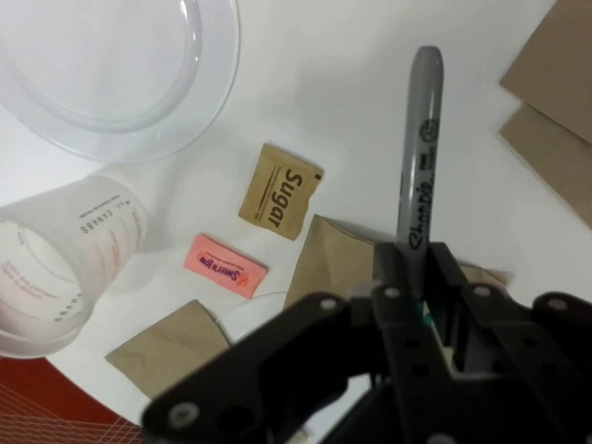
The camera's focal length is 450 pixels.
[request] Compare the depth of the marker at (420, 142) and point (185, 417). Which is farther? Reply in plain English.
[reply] That's the marker at (420, 142).
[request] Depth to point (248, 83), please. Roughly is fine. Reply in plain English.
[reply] It's roughly 318 millimetres from the lens.
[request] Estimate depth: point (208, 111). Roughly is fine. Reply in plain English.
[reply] Estimated at 326 millimetres.
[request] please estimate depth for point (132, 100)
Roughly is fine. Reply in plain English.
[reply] Roughly 329 millimetres from the viewpoint.
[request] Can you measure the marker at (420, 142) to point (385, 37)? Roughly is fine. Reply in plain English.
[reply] roughly 176 millimetres
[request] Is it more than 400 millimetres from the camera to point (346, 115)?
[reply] no
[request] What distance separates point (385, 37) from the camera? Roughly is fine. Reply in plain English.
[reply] About 297 millimetres.
